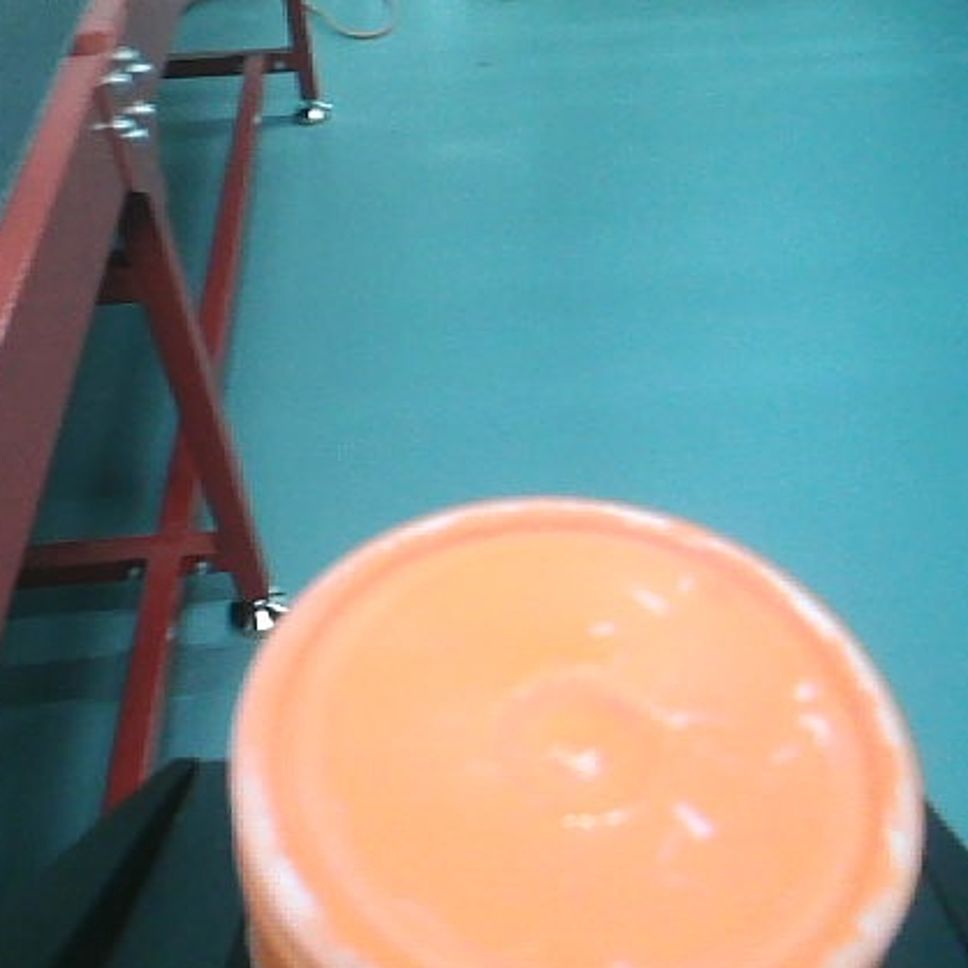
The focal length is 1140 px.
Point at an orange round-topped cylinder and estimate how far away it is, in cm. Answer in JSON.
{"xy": [575, 788], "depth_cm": 8.5}
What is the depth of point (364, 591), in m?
0.10
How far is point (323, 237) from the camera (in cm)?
209.6
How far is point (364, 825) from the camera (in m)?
0.08
